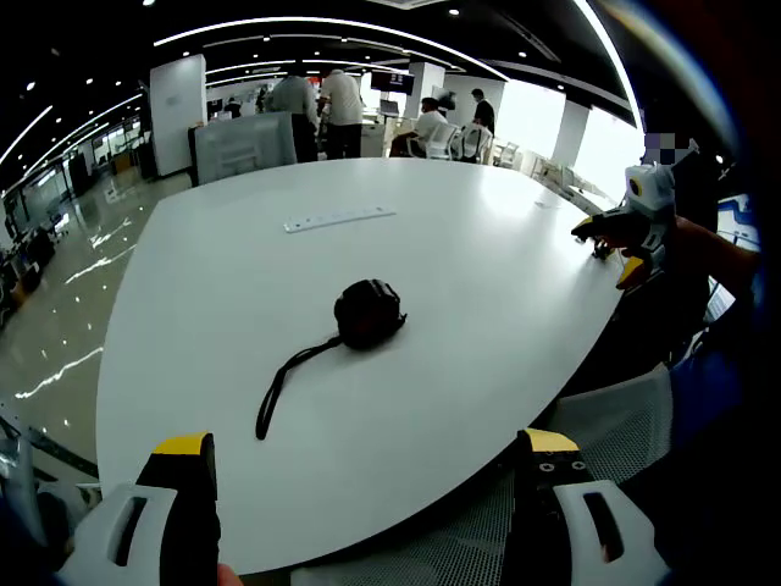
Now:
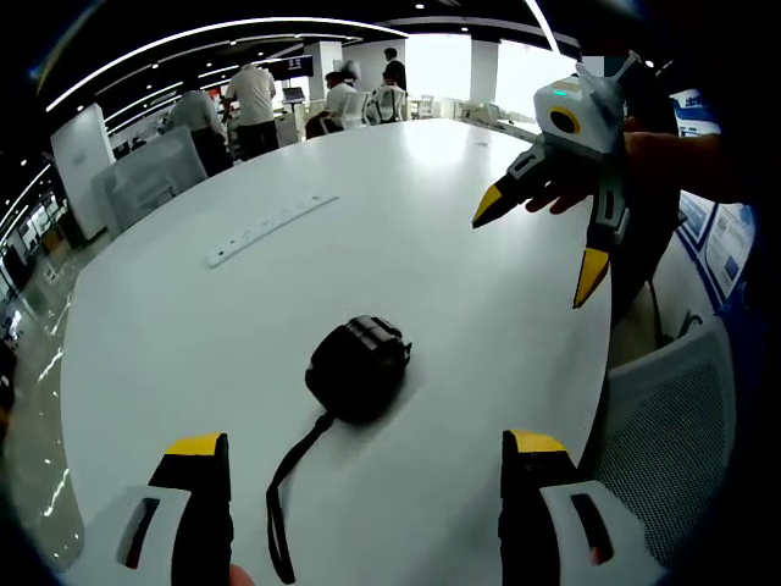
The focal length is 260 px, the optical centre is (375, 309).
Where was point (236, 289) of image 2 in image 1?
[304, 251]
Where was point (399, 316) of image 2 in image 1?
[408, 301]
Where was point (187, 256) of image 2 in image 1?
[270, 218]
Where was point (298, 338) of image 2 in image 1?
[337, 292]
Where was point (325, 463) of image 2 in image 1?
[324, 365]
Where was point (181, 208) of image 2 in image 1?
[270, 179]
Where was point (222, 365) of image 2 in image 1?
[279, 292]
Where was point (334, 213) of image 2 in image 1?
[390, 224]
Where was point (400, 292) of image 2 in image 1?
[415, 287]
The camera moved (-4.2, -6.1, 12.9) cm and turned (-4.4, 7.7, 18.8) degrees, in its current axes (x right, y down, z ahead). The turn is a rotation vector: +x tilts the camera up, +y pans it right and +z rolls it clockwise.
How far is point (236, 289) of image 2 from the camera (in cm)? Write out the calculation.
Match in image 1: (304, 251)
Lens distortion: too large to triangulate
Depth by eye ≈ 33.3 cm
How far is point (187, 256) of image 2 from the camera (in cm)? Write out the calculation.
Match in image 1: (270, 218)
Lens distortion: too large to triangulate
Depth by eye ≈ 40.1 cm
